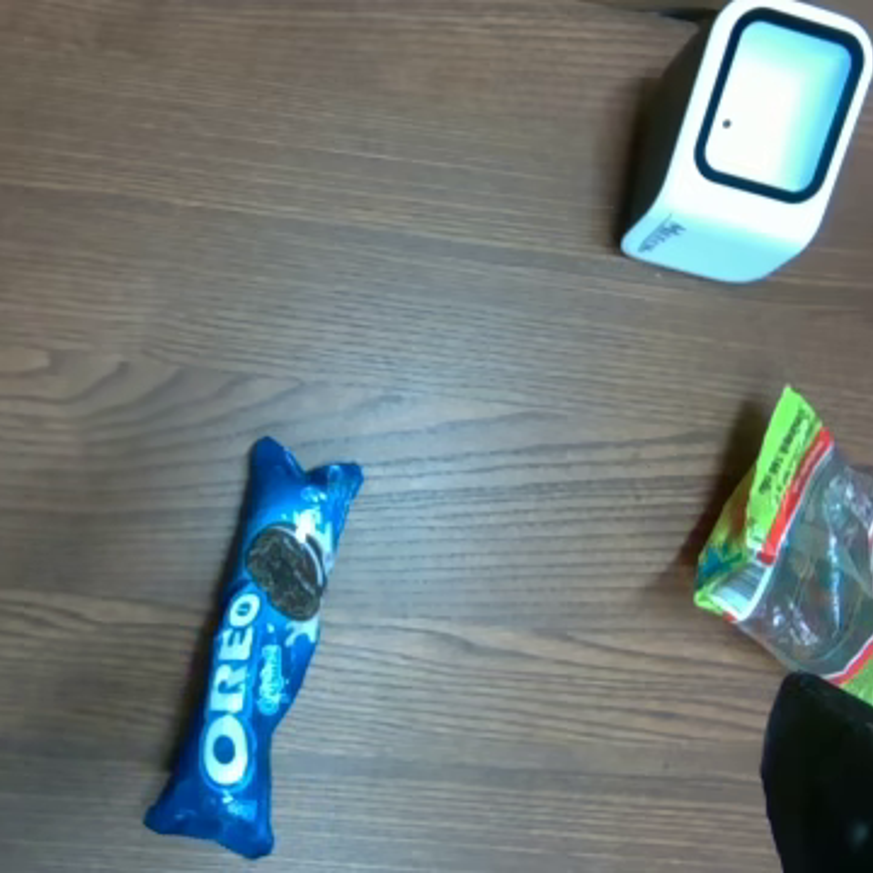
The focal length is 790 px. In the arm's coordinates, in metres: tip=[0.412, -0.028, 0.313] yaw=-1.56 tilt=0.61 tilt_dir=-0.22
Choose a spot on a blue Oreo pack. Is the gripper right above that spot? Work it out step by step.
Blue Oreo pack: pixel (214, 803)
Spot straight below the gripper: (241, 587)
Error right in the image ~ -0.010 m
Error up in the image ~ -0.098 m
Image right, in the arm's axes = (cos(yaw), sin(yaw)) = (cos(-1.56), sin(-1.56)) = (0.011, -1.000)
Image up, in the arm's axes = (-sin(yaw), cos(yaw)) = (1.000, 0.011)
Move = error right * image right + error up * image up = -0.010 * (0.011, -1.000) + (-0.098) * (1.000, 0.011) = (-0.098, 0.009) m
New position = tip + move = (0.412, -0.028) + (-0.098, 0.009) = (0.314, -0.019) m
Distance to move = sqrt((-0.098)**2 + 0.009**2) = 0.098 m
Lined up (within 0.02 m)? 0.098 >= 0.02, so no
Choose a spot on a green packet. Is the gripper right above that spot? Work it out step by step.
Green packet: pixel (845, 571)
Spot straight below the gripper: (241, 587)
Error right in the image ~ 0.319 m
Error up in the image ~ 0.008 m
Image right, in the arm's axes = (cos(yaw), sin(yaw)) = (cos(-1.56), sin(-1.56)) = (0.011, -1.000)
Image up, in the arm's axes = (-sin(yaw), cos(yaw)) = (1.000, 0.011)
Move = error right * image right + error up * image up = 0.319 * (0.011, -1.000) + 0.008 * (1.000, 0.011) = (0.012, -0.319) m
New position = tip + move = (0.412, -0.028) + (0.012, -0.319) = (0.424, -0.347) m
Distance to move = sqrt(0.012**2 + (-0.319)**2) = 0.319 m
Lined up (within 0.02 m)? 0.319 >= 0.02, so no
